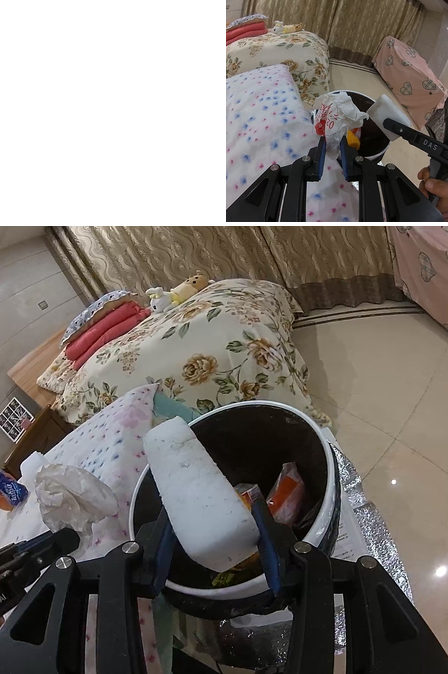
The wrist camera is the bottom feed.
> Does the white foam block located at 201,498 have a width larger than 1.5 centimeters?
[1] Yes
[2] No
[1]
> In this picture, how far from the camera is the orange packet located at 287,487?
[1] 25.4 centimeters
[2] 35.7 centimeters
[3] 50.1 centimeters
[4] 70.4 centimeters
[1]
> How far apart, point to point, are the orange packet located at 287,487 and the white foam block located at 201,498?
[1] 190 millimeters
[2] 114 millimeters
[1]
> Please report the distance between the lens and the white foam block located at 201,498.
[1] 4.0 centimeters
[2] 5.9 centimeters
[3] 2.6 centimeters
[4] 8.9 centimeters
[4]
